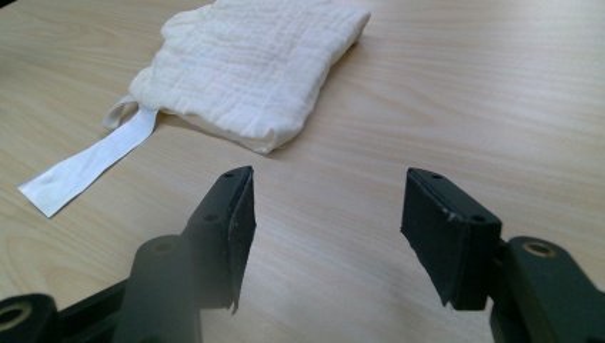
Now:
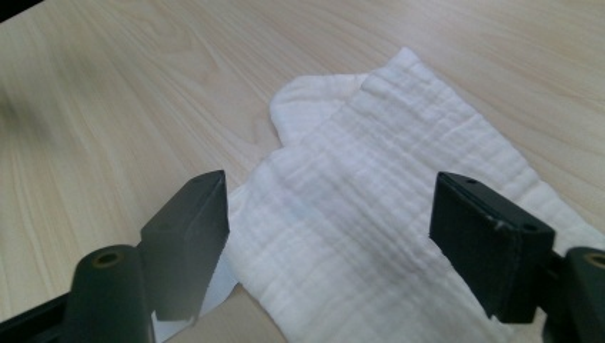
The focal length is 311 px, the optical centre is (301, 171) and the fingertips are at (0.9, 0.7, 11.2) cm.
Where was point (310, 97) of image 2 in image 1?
[190, 22]
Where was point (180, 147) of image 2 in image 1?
[95, 81]
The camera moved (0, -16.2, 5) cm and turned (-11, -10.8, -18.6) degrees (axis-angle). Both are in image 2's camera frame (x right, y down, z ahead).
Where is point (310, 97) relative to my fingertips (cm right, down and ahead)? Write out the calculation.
Same point in image 1: (190, 22)
Lens distortion: small
Corrected for the turn = (190, 22) rotated by (11, 10.8, 18.6) degrees = (309, -74)
Shift in y = -74 - 97 = -171 px
Pixels from centre = -74 - 171 = -245 px
Depth = (focal length * move down - pixels from centre * move ahead) / shift = (311 * (-16.2) - (-245) * 5) / (-171) = (-5038.2 - (-1225)) / (-171) = -3813.2 / (-171) = 22.3 cm
Right of the camera = (x - centre x) * depth / focal length = (310 - 301) * 22.3 / 311 = 0.6 cm
Down from the camera = (y - centre y) * depth / focal length = (97 - 171) * 22.3 / 311 = -5.3 cm
From the fingertips = (right, down, depth) - fingertips = (0.6, -5.3, 22.3) - (0.9, 0.7, 11.2) = (-0.3, -6.0, 11.1) cm
Between the fingers? no
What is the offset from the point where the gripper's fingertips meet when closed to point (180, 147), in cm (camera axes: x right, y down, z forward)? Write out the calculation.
Same point in image 1: (95, 81)
Lens distortion: small
Corrected for the turn = (95, 81) rotated by (11, 10.8, 18.6) degrees = (203, -29)
Shift in y = -29 - 147 = -176 px
Pixels from centre = -29 - 171 = -200 px
Depth = (focal length * move down - pixels from centre * move ahead) / shift = (311 * (-16.2) - (-200) * 5) / (-176) = (-5038.2 - (-1000)) / (-176) = -4038.2 / (-176) = 22.9 cm
Right of the camera = (x - centre x) * depth / focal length = (180 - 301) * 22.9 / 311 = -8.9 cm
Down from the camera = (y - centre y) * depth / focal length = (147 - 171) * 22.9 / 311 = -1.8 cm
From the fingertips = (right, down, depth) - fingertips = (-8.9, -1.8, 22.9) - (0.9, 0.7, 11.2) = (-9.8, -2.5, 11.7) cm
Between the fingers? no
